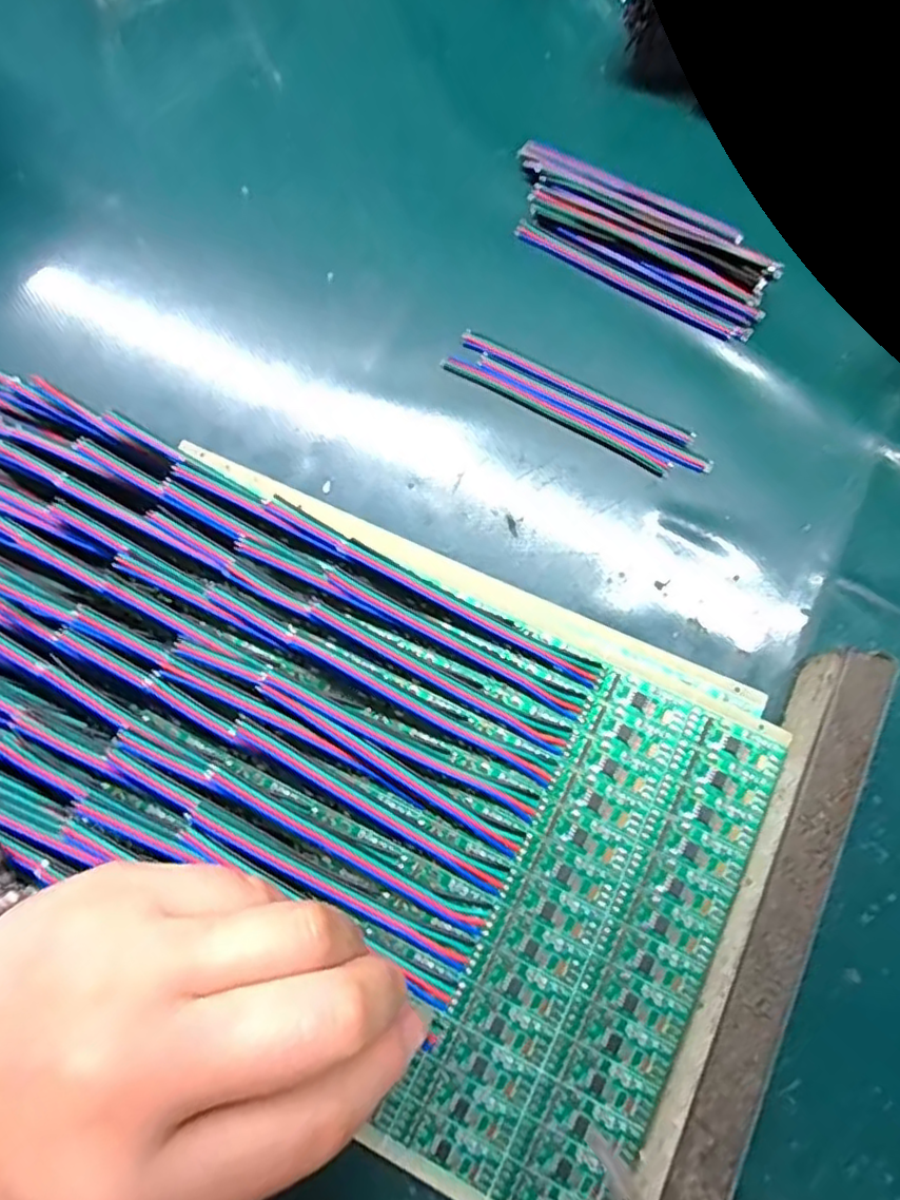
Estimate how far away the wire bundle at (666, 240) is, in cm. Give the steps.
Opposite edges: (517, 152), (779, 277)
Physical size ≈ 11.7 cm
Size in the image = sqrt((779 - 517)^2 + (277 - 152)^2) = 290 px
Focal length ≈ 660 px
Distance = focal length * physical size / size in the image = 660 * 11.7 / 290 = 26.6 cm
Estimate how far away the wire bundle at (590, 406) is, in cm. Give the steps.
Opposite edges: (461, 348), (708, 471)
Physical size ≈ 10.8 cm
Size in the image = sqrt((708 - 461)^2 + (471 - 348)^2) = 276 px
Distance = focal length * physical size / size in the image = 660 * 10.8 / 276 = 25.8 cm
